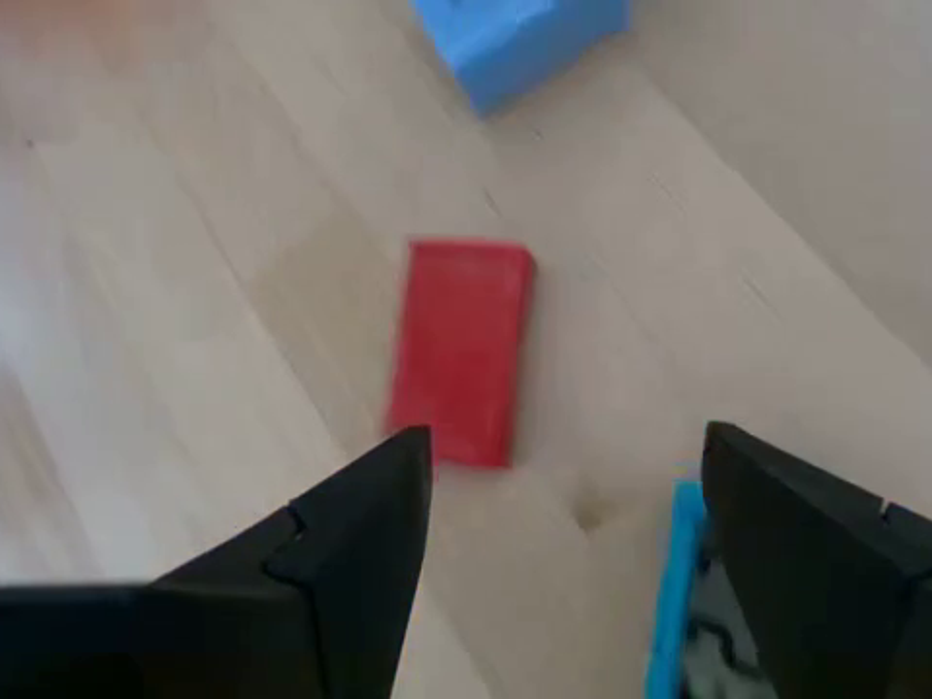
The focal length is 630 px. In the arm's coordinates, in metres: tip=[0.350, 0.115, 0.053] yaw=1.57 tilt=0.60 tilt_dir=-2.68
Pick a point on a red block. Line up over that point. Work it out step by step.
Red block: pixel (463, 350)
Spot straight below the gripper: (623, 452)
Error right in the picture ≈ -0.041 m
Error up in the picture ≈ 0.027 m
Picture right, in the arm's axes = (cos(yaw), sin(yaw)) = (cos(1.57), sin(1.57)) = (0.001, 1.000)
Picture up, in the arm's axes = (-sin(yaw), cos(yaw)) = (-1.000, 0.001)
Move = error right · picture right + error up · picture up = -0.041 · (0.001, 1.000) + 0.027 · (-1.000, 0.001) = (-0.027, -0.041) m
Target = tip + move = (0.350, 0.115) + (-0.027, -0.041) = (0.323, 0.074) m
Length of the move = √((-0.027)² + (-0.041)²) = 0.049 m
Lined up already (within 0.02 m)? 0.049 ≥ 0.02, so no
